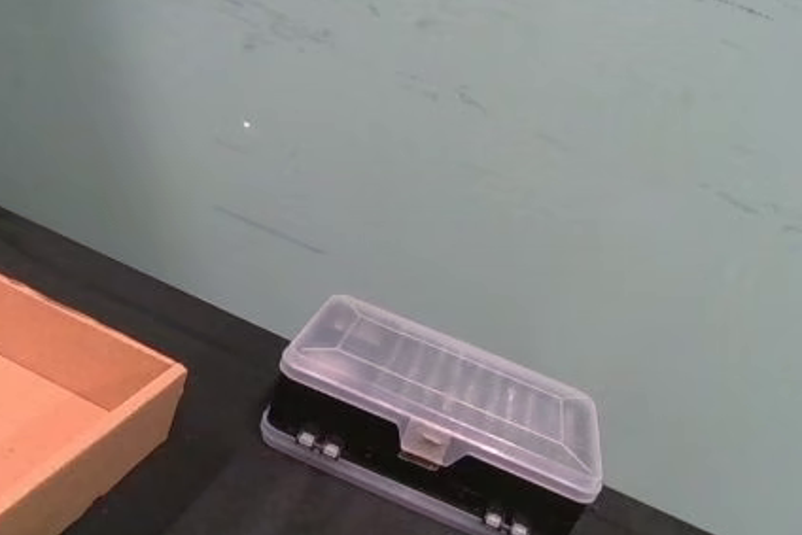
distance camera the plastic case about 12.9 in
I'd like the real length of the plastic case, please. about 5.9 in
